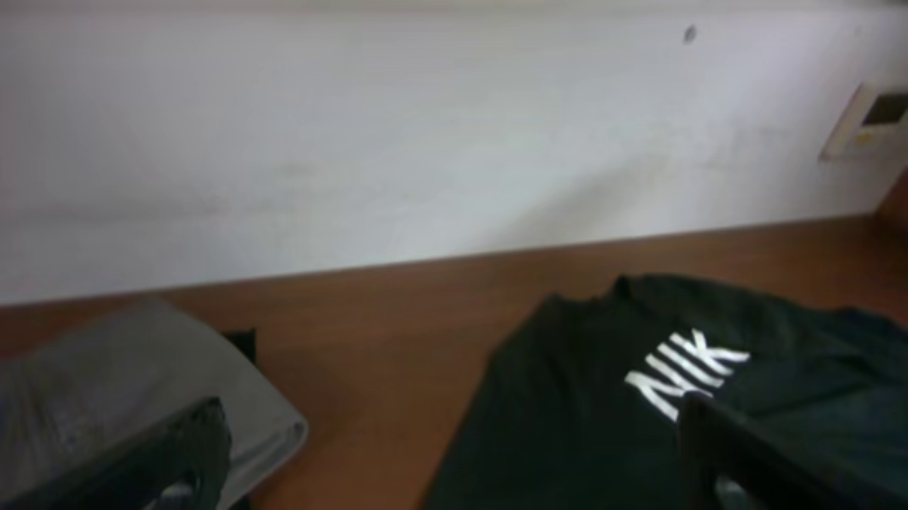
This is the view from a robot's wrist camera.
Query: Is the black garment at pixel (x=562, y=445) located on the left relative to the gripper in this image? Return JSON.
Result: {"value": false}
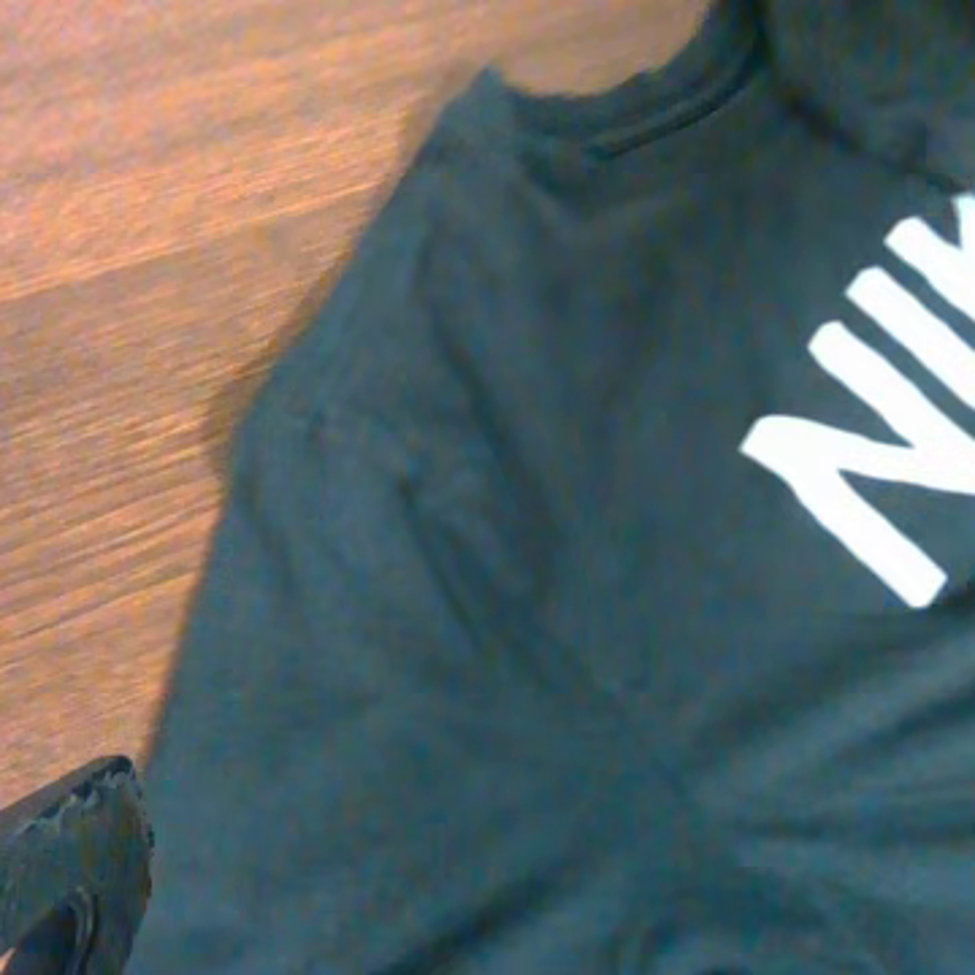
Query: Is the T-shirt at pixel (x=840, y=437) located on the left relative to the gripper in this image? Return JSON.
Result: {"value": false}
